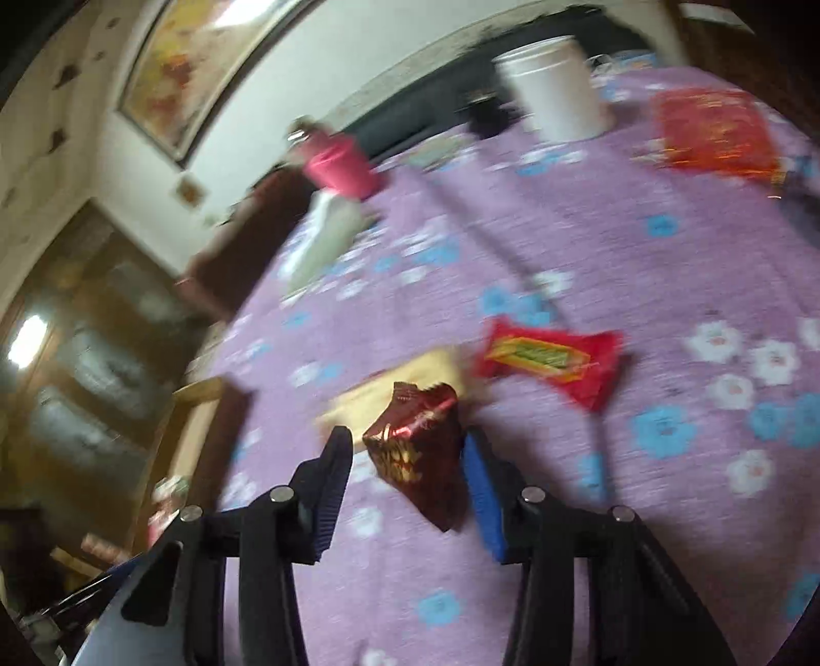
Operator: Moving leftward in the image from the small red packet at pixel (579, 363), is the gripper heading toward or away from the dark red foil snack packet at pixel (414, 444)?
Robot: toward
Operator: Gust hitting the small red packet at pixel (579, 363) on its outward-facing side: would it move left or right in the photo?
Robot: left
